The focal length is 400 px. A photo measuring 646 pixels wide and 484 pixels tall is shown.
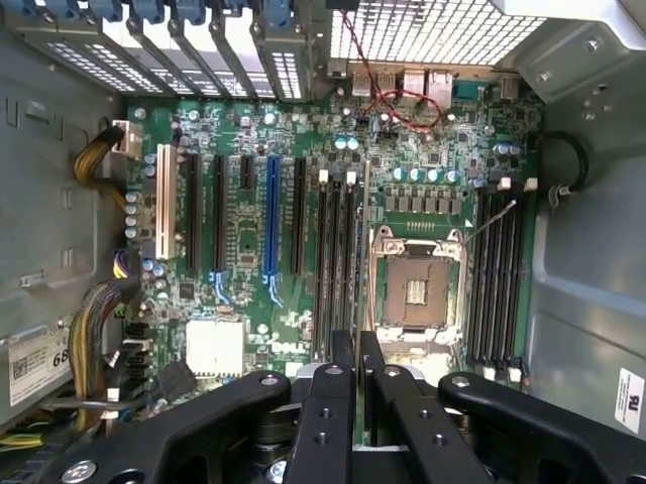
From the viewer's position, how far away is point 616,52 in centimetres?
18.2

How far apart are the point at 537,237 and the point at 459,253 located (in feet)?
0.205

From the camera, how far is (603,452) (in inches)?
3.00

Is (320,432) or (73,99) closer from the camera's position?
(320,432)

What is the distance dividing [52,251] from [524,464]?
0.264 m

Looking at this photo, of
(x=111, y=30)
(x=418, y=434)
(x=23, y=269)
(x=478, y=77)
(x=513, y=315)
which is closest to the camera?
(x=418, y=434)

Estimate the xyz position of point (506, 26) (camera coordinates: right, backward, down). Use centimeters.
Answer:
(9.8, -20.9, -11.7)

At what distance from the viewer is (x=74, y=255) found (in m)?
0.261

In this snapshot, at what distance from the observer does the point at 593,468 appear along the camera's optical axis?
0.074 meters

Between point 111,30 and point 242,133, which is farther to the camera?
point 242,133

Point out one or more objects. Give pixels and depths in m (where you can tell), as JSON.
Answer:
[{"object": "ram", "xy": [360, 253]}, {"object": "CPU socket", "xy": [416, 287], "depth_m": 0.315}]

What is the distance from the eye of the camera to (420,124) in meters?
0.307

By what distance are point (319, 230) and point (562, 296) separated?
0.181 meters

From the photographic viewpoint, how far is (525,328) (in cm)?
31.8

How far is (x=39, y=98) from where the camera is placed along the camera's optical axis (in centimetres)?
22.2

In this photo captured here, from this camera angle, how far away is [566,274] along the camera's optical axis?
274mm

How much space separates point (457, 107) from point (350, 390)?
0.878 feet

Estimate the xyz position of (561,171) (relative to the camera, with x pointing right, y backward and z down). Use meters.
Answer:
(0.172, -0.284, -0.054)
